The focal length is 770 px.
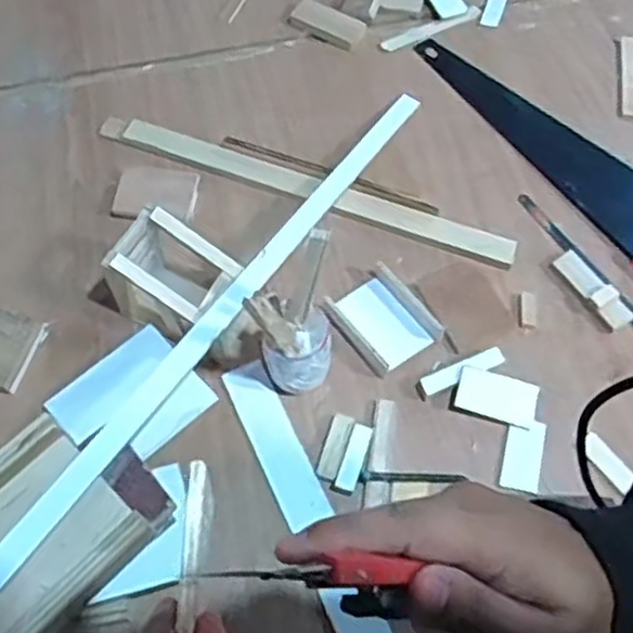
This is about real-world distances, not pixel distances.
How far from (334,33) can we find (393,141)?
205 mm

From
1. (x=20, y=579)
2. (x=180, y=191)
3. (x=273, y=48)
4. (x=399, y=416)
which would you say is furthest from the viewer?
(x=273, y=48)

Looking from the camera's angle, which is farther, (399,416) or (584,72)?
(584,72)

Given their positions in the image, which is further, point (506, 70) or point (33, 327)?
point (506, 70)

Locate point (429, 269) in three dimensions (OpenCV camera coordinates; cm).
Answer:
(12.3, -5.2, 84.0)

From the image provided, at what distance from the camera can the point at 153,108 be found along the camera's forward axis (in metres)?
0.92

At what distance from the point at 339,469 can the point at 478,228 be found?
313 millimetres

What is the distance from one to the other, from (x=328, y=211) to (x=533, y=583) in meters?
0.60

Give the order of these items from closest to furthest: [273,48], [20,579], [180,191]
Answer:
[20,579], [180,191], [273,48]

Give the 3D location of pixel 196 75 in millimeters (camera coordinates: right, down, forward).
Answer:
(-153, -308, 960)

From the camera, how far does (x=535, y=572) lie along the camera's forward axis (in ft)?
0.99

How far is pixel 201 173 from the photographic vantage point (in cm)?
87.9

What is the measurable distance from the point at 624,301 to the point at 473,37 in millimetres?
409

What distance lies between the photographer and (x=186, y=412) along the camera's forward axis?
73.8 cm

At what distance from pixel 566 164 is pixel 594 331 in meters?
0.22

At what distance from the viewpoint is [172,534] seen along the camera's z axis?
0.66m

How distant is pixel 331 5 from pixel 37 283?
534 mm

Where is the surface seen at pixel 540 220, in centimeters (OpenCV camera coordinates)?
(25.1, -10.9, 86.4)

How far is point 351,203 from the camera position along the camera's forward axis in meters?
0.86

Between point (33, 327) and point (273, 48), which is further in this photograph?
point (273, 48)

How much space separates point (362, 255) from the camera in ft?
2.75

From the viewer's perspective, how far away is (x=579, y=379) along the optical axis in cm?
77.1

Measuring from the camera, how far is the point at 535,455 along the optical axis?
0.74 meters
